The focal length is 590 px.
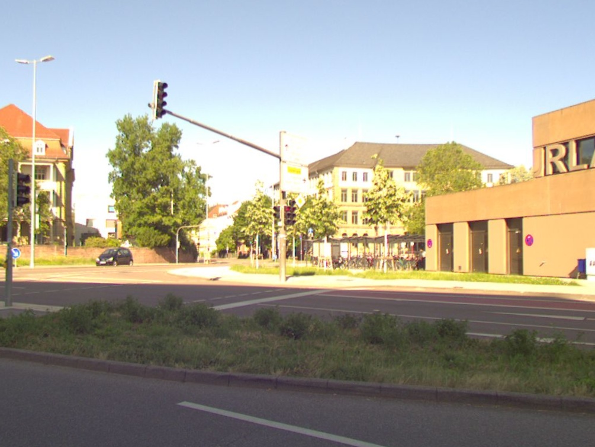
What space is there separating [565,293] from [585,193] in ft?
32.7

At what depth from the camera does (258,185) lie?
1603 inches

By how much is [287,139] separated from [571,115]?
12891mm

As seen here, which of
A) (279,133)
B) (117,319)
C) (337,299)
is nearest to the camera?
(117,319)

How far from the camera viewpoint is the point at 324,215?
3628 cm

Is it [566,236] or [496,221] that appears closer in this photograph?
[566,236]

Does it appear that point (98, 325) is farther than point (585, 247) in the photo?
No

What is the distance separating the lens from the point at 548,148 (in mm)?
29052

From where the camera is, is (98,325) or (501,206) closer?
(98,325)

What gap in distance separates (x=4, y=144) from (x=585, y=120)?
65.0 metres

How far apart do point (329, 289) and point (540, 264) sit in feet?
44.2

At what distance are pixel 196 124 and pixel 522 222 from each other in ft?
60.7

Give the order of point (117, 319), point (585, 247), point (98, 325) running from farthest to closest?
point (585, 247), point (117, 319), point (98, 325)

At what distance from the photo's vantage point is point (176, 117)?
19.0m

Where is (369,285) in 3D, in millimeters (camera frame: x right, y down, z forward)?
(2594, 2230, 22348)

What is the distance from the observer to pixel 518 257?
31.2 metres

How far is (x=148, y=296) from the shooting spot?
1670cm

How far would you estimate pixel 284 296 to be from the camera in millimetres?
16761

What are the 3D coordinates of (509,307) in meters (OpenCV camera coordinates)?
(4.85, 1.90, 14.29)

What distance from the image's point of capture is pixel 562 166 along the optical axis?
1115 inches

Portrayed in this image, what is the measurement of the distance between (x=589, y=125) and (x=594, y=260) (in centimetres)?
565

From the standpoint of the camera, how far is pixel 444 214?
3636cm

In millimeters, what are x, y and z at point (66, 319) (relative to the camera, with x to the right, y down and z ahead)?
(-4341, 1741, 10654)
